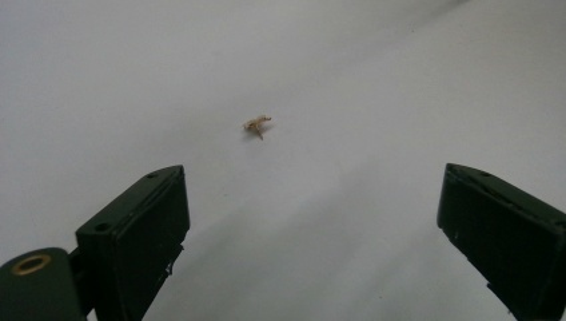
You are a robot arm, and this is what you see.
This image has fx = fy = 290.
measured depth of the crumb located at (258, 123): 15.3 cm
measured depth of point (529, 130): 16.4 cm
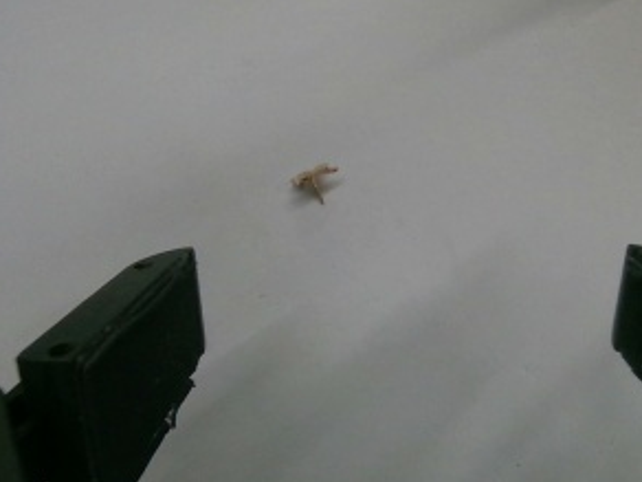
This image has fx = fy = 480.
measured depth of the tiny tan scrap located at (315, 179): 15.4 cm
measured depth of point (60, 194): 15.2 cm
